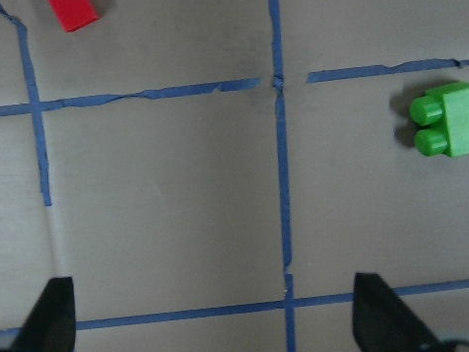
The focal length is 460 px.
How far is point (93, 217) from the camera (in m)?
0.467
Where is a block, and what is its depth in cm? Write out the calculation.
Location: (449, 114)
Opposite edges: (444, 85), (453, 156)
Span in the image = sqrt((453 - 444)**2 + (156 - 85)**2) = 72 px
Physical span ~ 6.7 cm
Distance from the camera = focal length * physical span / span in the image = 460 * 6.7 / 72 = 42.8 cm
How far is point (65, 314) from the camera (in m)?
0.134
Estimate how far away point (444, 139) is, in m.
0.430
